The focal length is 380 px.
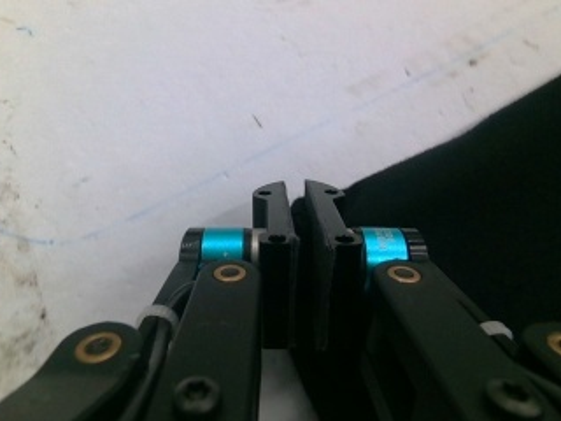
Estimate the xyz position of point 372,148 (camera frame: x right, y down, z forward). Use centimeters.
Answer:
(3.1, -2.1, 13.3)

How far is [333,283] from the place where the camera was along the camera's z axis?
8.0cm

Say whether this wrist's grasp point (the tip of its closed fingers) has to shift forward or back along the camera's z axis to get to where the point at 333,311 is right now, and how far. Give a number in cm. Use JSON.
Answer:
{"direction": "back", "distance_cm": 3.0}

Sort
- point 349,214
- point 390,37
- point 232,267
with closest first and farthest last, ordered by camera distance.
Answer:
point 232,267 < point 349,214 < point 390,37

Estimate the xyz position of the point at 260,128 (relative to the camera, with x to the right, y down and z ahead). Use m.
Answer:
(-0.007, -0.028, 0.131)

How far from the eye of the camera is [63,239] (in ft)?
0.346

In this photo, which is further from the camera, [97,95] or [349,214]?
[97,95]

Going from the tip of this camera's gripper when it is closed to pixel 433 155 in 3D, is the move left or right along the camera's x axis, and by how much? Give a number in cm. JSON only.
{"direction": "right", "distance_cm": 4.5}

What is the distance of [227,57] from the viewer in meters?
0.144

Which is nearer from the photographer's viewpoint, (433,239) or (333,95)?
(433,239)

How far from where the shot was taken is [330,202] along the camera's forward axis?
0.094m

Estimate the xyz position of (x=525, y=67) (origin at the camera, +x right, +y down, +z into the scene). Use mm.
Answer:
(99, -58, 159)

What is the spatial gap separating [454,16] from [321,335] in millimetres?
156

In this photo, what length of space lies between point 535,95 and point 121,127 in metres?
0.157

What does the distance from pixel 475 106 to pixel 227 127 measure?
0.094m

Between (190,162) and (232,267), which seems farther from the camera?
(190,162)

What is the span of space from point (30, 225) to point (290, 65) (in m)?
0.104

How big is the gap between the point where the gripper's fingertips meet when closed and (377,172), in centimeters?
3.2

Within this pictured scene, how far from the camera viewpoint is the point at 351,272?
0.263 feet

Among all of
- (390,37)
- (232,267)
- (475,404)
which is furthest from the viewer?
(390,37)

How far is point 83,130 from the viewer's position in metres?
0.122

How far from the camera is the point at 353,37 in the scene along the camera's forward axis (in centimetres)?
15.7

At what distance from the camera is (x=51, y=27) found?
0.460ft

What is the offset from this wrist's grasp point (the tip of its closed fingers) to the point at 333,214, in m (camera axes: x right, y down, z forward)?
(0.008, -0.001, -0.023)

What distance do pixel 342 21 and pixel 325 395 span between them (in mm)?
143

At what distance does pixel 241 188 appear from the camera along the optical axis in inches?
4.71

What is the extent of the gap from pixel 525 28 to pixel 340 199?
0.138 m
